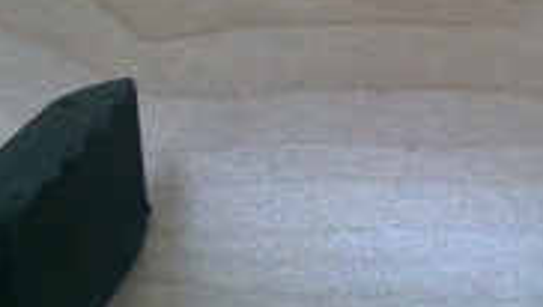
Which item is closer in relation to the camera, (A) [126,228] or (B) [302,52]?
(A) [126,228]

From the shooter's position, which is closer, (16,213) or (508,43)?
(16,213)

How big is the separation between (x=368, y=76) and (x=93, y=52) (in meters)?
0.050

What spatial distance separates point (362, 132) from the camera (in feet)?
0.361

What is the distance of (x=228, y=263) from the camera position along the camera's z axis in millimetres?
104

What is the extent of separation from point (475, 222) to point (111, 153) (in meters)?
0.057

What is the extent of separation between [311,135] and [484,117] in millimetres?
30

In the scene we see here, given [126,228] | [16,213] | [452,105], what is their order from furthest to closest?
1. [452,105]
2. [126,228]
3. [16,213]

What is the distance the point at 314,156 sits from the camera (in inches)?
4.30

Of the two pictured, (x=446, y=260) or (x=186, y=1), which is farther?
(x=186, y=1)

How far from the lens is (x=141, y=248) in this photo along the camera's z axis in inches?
4.19

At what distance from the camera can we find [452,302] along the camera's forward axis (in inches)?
3.87

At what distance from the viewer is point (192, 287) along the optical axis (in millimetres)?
103

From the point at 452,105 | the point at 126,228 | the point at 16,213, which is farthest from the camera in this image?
the point at 452,105

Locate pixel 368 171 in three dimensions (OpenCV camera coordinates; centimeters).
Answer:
(1.6, 0.3, 10.7)

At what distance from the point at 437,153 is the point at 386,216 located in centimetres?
1.4

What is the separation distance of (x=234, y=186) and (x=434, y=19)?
0.048 meters

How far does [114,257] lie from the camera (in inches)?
3.34

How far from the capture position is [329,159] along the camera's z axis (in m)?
0.109

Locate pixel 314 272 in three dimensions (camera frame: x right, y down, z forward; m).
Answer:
(0.007, 0.018, 0.102)

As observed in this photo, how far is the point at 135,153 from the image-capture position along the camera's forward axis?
0.089m

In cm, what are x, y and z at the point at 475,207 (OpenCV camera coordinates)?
(3.3, 0.9, 10.3)

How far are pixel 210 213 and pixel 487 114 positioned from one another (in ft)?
0.163
